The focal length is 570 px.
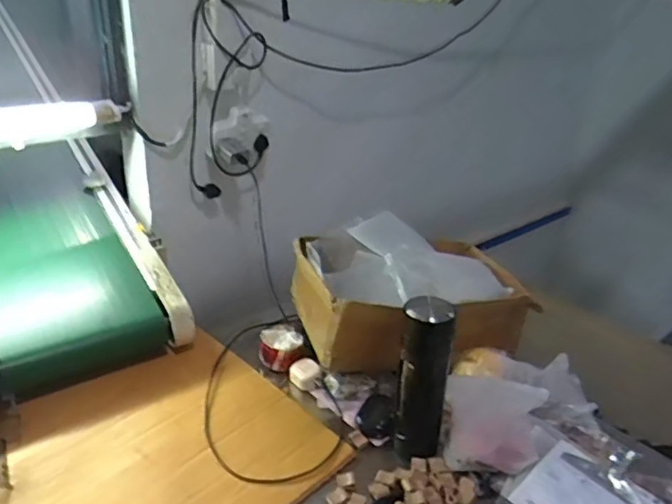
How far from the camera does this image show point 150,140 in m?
1.12

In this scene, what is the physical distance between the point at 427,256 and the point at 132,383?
1.838ft

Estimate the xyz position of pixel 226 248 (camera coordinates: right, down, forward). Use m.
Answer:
(-0.248, -0.009, 1.292)

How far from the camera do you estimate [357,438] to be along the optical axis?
2.853 ft

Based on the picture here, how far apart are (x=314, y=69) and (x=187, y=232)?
0.54 meters

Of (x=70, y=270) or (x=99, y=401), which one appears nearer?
(x=99, y=401)

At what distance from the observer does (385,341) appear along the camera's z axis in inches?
35.97

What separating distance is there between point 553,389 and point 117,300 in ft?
2.38

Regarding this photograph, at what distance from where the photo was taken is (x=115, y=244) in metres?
1.08

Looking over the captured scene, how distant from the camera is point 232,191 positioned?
131.4 cm

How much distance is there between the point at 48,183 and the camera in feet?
3.98

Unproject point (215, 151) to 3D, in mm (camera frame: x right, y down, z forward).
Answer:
(-247, -206, 1173)

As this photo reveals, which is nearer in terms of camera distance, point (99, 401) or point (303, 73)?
point (99, 401)

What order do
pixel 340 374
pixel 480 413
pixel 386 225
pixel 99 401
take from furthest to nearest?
pixel 386 225 → pixel 340 374 → pixel 99 401 → pixel 480 413

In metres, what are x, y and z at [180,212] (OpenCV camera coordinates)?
(-0.331, -0.084, 1.219)

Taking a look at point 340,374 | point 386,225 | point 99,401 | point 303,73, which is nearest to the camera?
point 99,401

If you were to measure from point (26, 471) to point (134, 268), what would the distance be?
1.230 ft

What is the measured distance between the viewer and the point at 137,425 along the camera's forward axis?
0.85 meters

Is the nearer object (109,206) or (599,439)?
(599,439)

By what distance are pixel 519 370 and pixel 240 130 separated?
729mm

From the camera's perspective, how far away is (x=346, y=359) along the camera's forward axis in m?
0.94

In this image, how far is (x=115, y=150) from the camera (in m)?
1.25

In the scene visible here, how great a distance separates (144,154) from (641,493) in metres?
1.00
